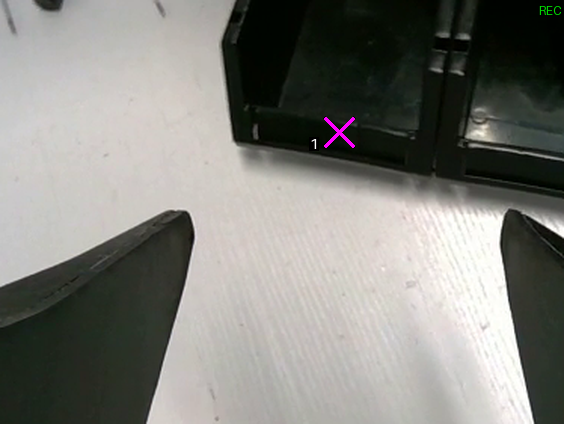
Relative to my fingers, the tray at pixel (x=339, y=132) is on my left.
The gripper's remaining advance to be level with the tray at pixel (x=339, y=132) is 6 inches.
